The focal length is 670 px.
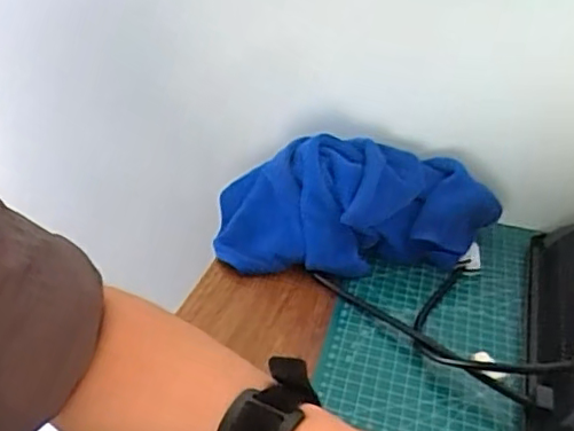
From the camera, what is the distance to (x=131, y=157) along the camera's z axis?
0.71 metres

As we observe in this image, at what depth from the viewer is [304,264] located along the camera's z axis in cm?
57.2

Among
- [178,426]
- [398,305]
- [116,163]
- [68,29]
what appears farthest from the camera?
[116,163]

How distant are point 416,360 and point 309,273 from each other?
0.12 meters

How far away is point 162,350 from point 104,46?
359 mm

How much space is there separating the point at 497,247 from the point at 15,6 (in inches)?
21.23

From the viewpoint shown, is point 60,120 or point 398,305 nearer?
point 398,305

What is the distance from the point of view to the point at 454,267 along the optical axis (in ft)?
1.95

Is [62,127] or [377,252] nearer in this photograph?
[377,252]

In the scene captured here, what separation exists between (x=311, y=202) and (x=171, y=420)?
264 millimetres

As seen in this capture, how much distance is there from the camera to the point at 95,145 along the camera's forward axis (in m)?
0.73

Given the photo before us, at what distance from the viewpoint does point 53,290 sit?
1.139 ft

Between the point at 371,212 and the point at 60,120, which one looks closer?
the point at 371,212

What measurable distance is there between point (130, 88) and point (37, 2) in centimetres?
13.4

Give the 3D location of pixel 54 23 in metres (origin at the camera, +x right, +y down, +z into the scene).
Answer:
(-0.231, -0.191, 0.663)

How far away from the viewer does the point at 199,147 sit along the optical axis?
0.65 metres

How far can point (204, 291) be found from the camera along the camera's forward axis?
54.7 centimetres

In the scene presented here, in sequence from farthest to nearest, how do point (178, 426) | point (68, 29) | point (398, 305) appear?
point (68, 29)
point (398, 305)
point (178, 426)

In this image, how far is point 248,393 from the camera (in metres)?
0.35

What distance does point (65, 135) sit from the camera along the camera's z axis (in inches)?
29.47

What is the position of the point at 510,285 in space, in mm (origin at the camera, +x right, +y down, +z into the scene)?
(189, 60, 579)

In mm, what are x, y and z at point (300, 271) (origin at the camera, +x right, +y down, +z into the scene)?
(12, 47, 571)

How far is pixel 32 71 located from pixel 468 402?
0.56 metres
